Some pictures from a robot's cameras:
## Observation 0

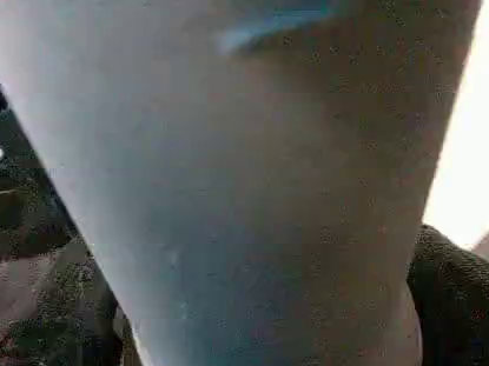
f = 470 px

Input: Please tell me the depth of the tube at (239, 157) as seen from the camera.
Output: 44 millimeters
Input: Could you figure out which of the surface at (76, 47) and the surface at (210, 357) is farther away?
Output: The surface at (210, 357)
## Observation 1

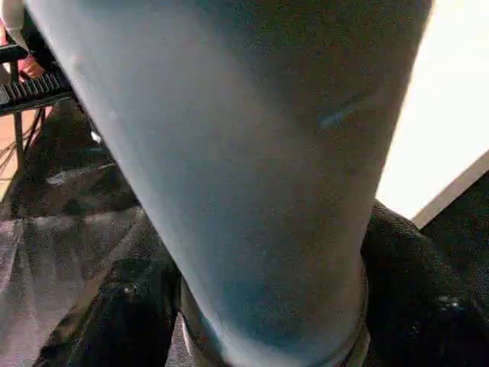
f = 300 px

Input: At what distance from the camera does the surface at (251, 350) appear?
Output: 75 millimeters
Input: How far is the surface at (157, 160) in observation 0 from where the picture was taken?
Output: 45 millimeters
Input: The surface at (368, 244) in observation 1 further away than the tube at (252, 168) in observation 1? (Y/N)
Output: Y
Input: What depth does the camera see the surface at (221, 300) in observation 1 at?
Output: 67 millimeters
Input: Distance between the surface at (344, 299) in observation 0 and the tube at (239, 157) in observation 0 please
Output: 25 millimeters
